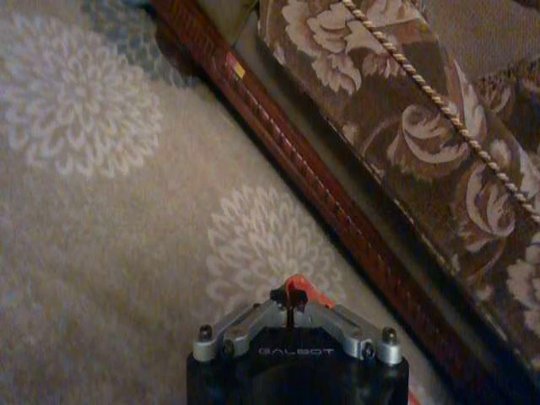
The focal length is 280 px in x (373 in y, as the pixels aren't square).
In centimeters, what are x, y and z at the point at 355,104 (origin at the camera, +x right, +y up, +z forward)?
(16.3, 15.2, 54.9)

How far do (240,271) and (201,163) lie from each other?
0.23 m

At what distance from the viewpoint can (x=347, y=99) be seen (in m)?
0.55

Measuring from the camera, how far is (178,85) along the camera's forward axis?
0.76 metres

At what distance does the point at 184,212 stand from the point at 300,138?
12.64 inches

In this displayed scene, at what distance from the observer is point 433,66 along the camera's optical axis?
0.52 meters

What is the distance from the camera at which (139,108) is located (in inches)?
25.31

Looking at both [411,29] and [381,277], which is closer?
[411,29]

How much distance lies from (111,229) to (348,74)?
49.2 cm

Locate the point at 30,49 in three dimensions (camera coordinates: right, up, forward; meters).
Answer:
(-0.481, 0.231, 0.541)

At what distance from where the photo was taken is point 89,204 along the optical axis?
1.590 feet

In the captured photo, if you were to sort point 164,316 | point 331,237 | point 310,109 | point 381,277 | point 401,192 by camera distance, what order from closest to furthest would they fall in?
point 164,316 < point 401,192 < point 310,109 < point 381,277 < point 331,237

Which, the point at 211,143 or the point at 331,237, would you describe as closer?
the point at 211,143

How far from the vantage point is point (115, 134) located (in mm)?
575

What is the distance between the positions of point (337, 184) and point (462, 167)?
278 millimetres

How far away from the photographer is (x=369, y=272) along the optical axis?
0.78 m

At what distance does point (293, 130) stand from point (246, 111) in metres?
0.13

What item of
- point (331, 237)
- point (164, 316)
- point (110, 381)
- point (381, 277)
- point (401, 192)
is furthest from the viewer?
point (331, 237)

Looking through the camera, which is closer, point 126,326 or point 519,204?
point 126,326

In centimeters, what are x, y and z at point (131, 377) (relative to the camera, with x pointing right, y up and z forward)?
(-21.8, -19.7, 41.5)

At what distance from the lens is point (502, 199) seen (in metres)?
0.54

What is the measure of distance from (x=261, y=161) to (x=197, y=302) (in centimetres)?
40.9

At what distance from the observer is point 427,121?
0.53 m
